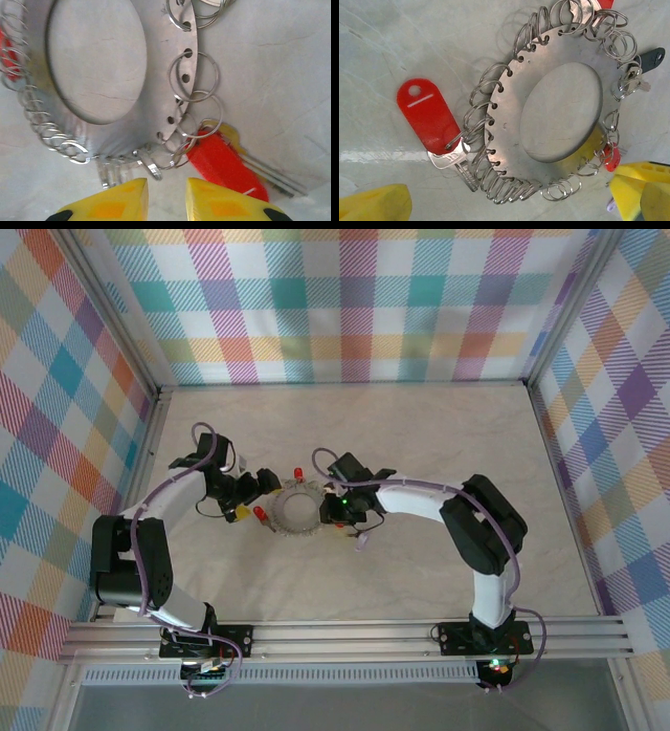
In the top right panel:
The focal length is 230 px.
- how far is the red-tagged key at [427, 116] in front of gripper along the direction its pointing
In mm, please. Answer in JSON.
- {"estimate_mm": 45}
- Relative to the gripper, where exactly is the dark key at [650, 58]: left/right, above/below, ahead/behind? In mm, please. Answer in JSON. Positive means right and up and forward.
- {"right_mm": 122, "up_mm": 18, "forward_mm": 152}
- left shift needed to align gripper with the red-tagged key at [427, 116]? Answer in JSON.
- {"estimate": true}
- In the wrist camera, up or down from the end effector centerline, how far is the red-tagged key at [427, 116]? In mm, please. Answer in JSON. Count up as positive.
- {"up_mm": 12}
